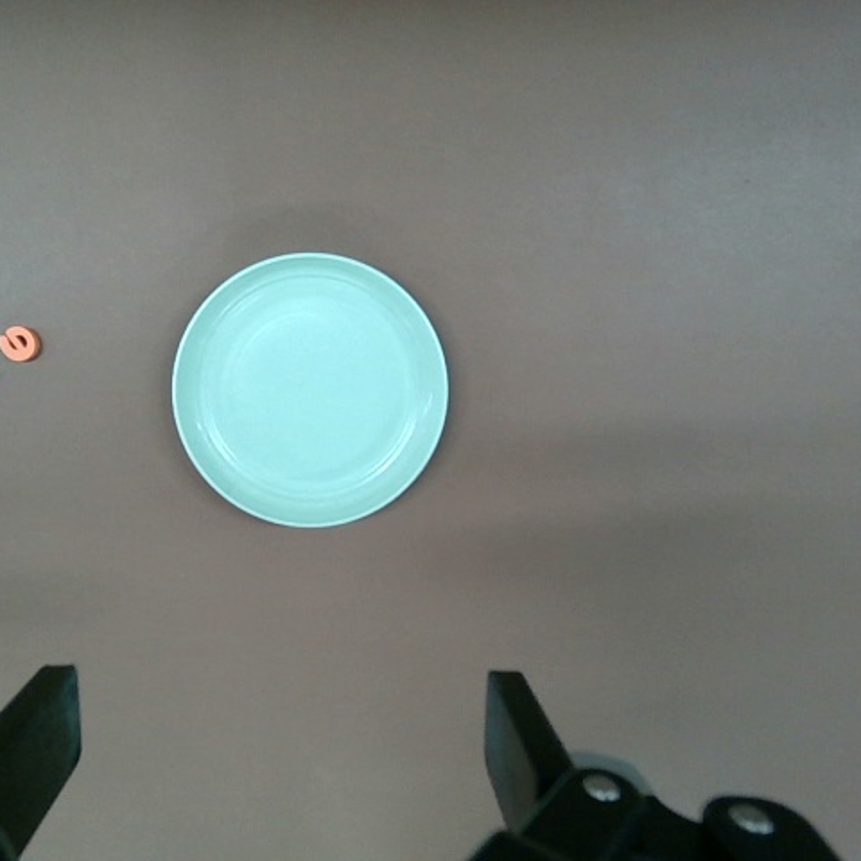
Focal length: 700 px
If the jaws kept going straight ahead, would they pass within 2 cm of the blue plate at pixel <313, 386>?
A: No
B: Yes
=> A: No
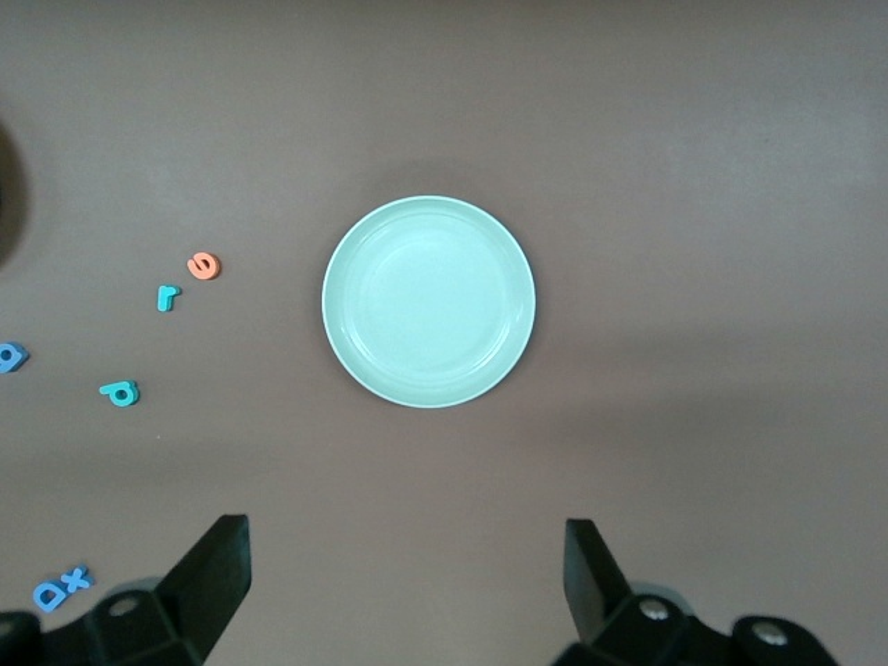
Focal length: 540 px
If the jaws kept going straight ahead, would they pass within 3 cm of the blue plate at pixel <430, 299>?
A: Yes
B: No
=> B: No
